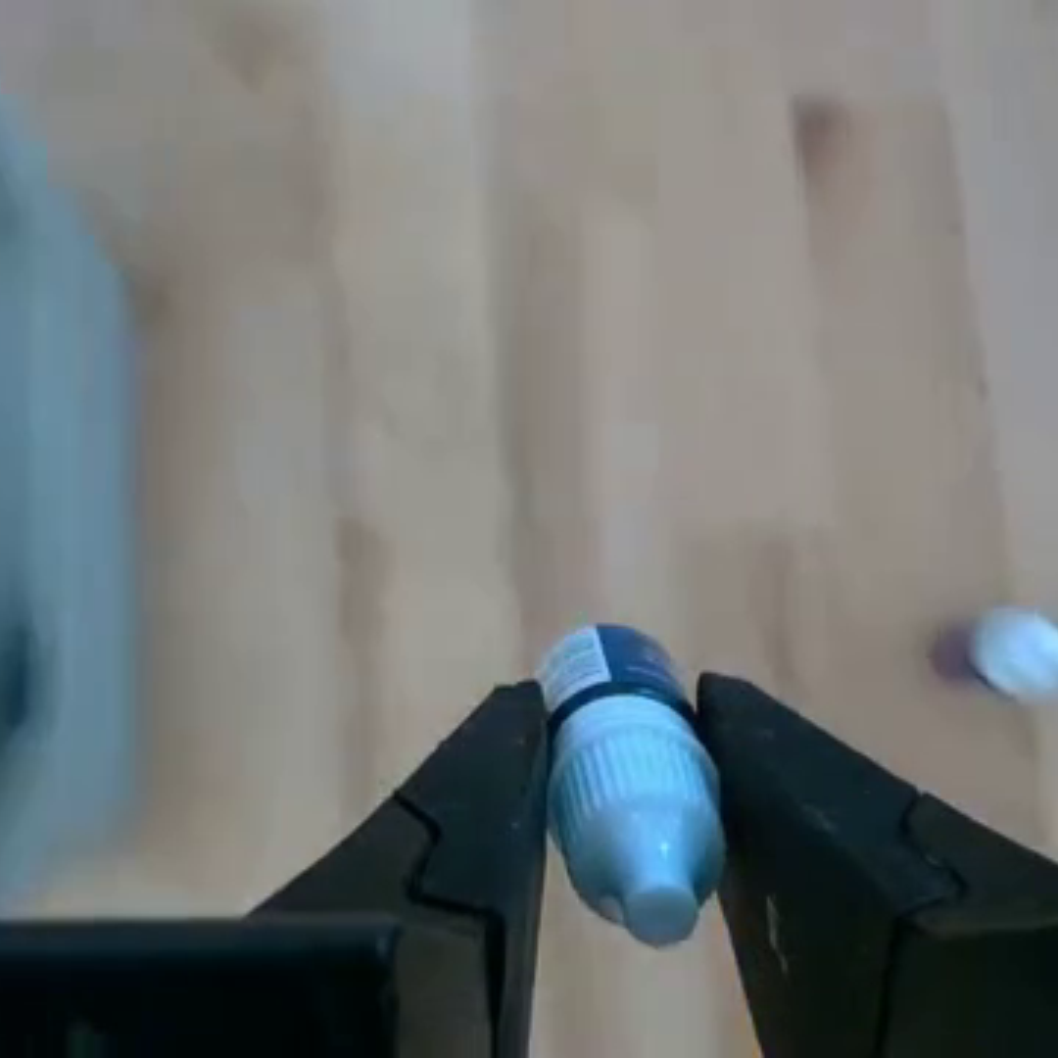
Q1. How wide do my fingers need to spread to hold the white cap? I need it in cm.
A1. 1.4 cm

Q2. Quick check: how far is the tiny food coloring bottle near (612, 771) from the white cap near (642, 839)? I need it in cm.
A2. 0.8 cm

